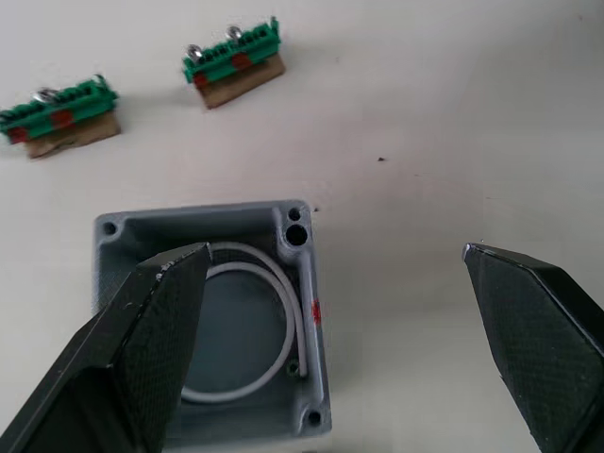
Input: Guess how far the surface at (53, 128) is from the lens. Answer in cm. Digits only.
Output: 16.2
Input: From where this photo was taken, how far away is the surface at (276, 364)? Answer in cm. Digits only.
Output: 13.3
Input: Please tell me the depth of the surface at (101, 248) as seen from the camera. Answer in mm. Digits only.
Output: 117
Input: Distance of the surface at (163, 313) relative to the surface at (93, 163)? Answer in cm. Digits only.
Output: 13.1
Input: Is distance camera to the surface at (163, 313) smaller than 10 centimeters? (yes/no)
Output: yes
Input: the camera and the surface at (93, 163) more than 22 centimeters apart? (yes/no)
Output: no
